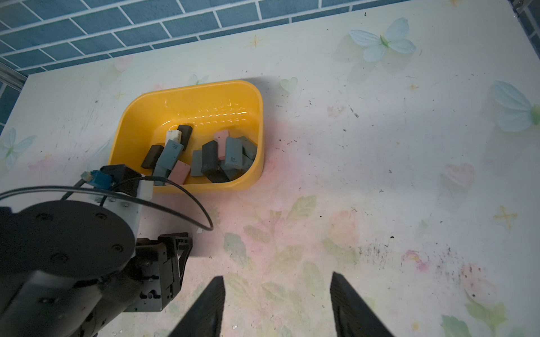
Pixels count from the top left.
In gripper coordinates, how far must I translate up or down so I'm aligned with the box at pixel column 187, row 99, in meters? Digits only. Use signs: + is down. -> -0.049
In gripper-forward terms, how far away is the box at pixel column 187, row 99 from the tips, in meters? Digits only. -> 0.291
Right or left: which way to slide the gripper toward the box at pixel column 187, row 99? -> left
